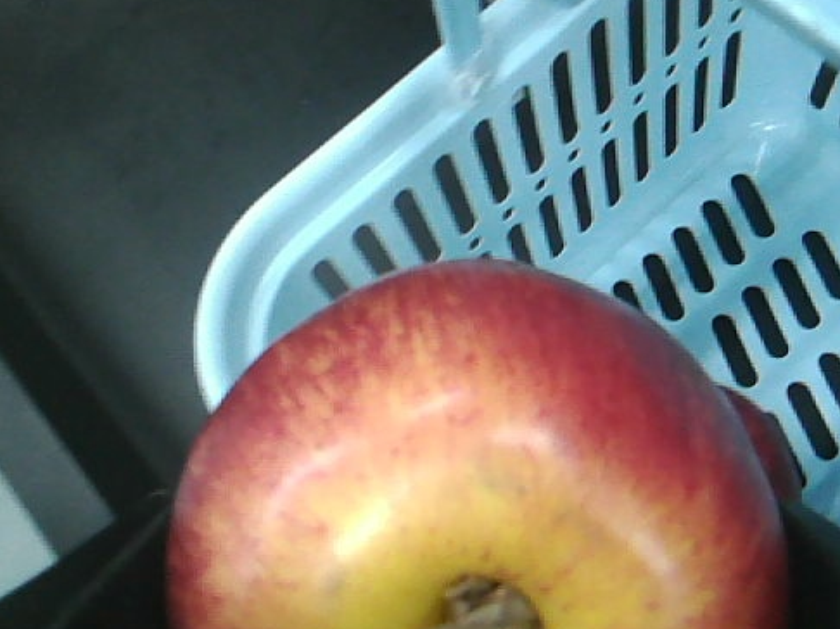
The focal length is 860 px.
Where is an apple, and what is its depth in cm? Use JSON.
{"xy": [477, 555], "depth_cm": 8.8}
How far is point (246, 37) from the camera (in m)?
0.473
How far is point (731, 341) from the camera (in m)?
0.371
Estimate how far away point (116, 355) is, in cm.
39.7
